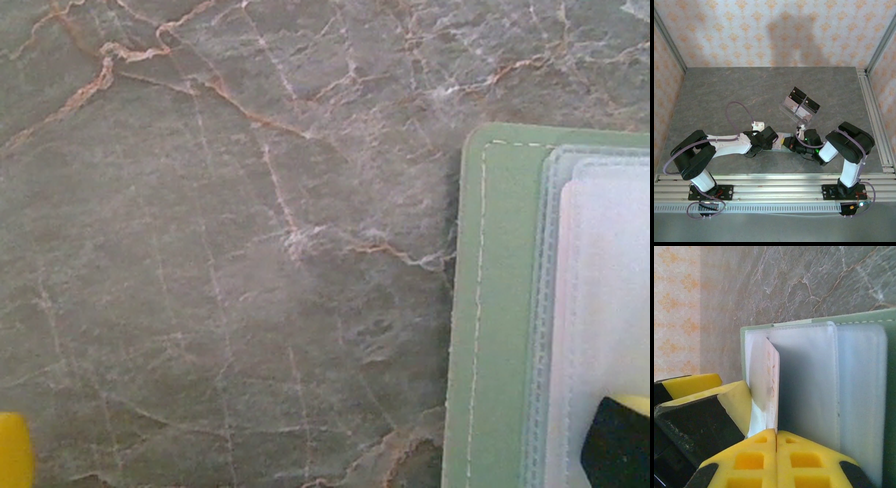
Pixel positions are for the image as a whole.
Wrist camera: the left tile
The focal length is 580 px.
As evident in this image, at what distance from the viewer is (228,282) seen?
110mm

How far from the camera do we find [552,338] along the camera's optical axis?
0.10m

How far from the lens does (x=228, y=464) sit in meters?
0.11

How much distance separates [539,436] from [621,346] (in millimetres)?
21

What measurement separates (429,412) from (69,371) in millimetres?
68

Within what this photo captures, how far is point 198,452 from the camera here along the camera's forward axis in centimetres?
10.8

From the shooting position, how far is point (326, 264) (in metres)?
0.11

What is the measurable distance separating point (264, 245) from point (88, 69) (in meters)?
0.05

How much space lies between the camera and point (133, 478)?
0.355 feet

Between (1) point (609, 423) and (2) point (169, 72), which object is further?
(2) point (169, 72)

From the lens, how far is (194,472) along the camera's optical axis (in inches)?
4.24

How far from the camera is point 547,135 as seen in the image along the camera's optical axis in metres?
0.11

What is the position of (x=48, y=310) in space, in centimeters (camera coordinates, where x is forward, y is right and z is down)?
(11.1, -5.4, 1.3)

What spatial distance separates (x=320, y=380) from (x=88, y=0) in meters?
0.09

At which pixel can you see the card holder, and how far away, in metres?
[486,344], 0.105 metres

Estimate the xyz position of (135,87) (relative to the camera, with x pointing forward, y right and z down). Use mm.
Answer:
(113, -38, -32)
